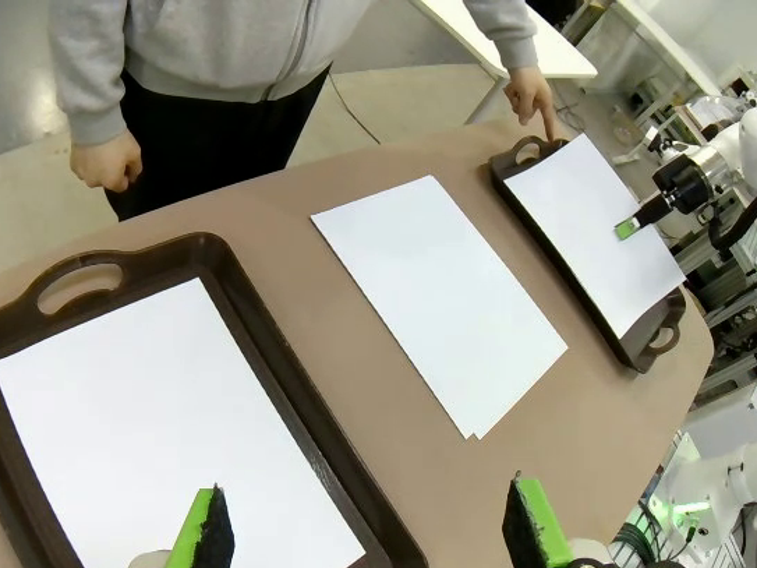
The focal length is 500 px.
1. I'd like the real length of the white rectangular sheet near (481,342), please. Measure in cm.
30.0cm.
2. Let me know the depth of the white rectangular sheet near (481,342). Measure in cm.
It's 57.2cm away.
